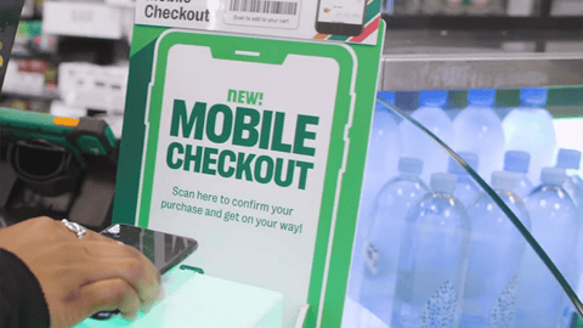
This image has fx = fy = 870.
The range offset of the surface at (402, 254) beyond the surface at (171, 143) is 160 millimeters.
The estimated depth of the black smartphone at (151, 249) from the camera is 810 millimeters.
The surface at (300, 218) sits 897 millimeters from the camera.
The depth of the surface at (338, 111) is 885 millimeters.
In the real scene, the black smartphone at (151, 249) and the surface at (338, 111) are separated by 235 millimeters, point to point.
